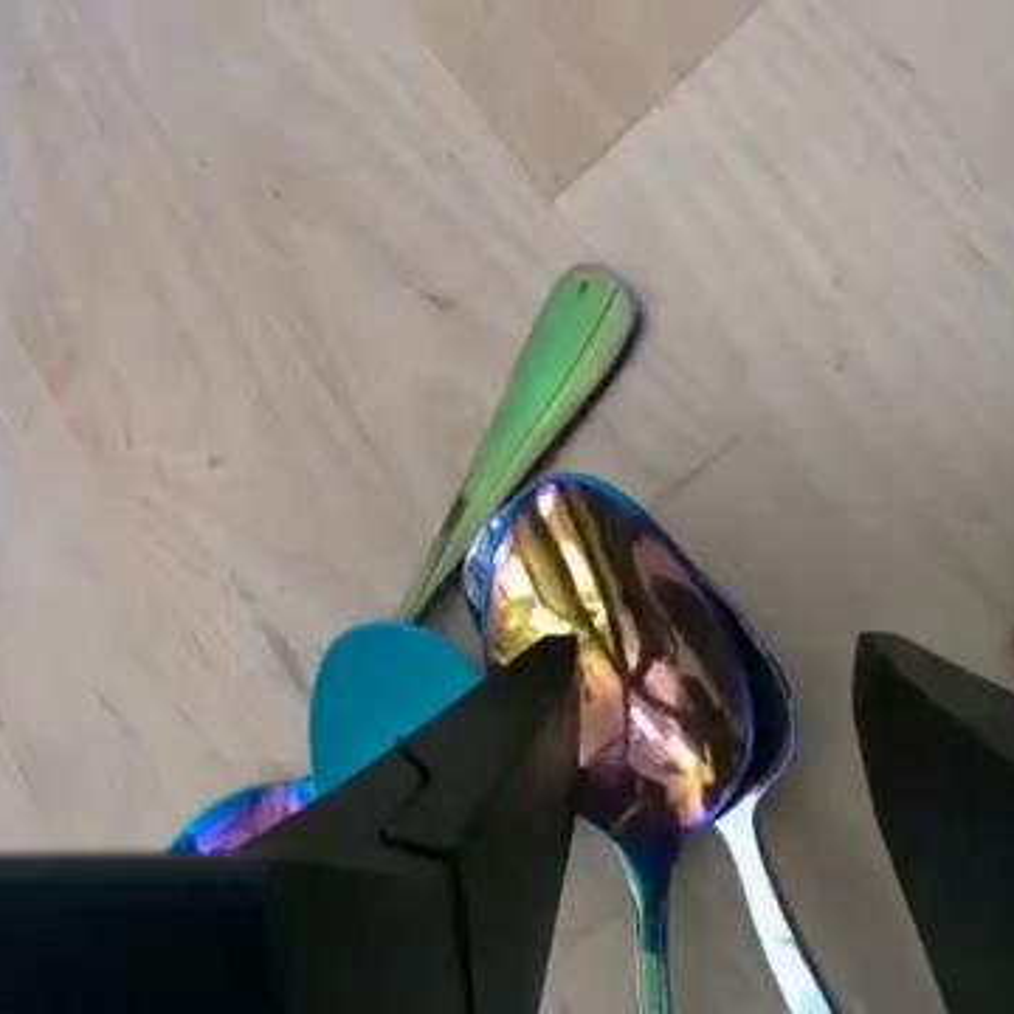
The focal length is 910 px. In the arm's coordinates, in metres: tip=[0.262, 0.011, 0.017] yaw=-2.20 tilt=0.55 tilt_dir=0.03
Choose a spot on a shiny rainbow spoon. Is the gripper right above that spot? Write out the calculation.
Shiny rainbow spoon: at (629, 671)
Spot straight below the gripper: (725, 661)
Error right in the picture ~ -0.010 m
Error up in the picture ~ -0.001 m
Picture right, in the arm's axes = (cos(yaw), sin(yaw)) = (cos(-2.20), sin(-2.20)) = (-0.589, -0.808)
Picture up, in the arm's axes = (-sin(yaw), cos(yaw)) = (0.808, -0.589)
Move = error right * picture right + error up * picture up = -0.010 * (-0.589, -0.808) + (-0.001) * (0.808, -0.589) = (0.005, 0.009) m
New position = tip + move = (0.262, 0.011) + (0.005, 0.009) = (0.267, 0.020) m
Distance to move = sqrt(0.005**2 + 0.009**2) = 0.010 m
Lined up (within 0.02 m)? 0.010 < 0.02, so yes
